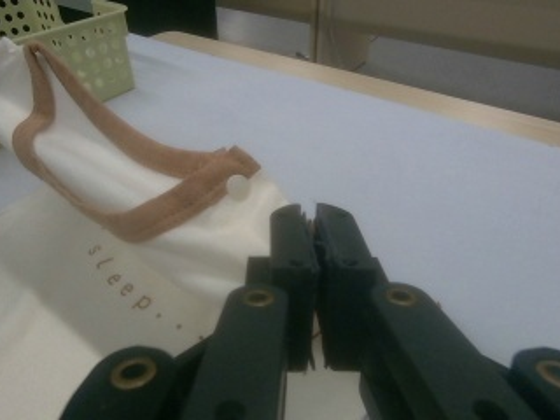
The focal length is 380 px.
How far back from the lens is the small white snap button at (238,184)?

17.3 centimeters.

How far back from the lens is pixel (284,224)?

9.7 centimeters.

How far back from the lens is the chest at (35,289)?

21.9 centimeters.

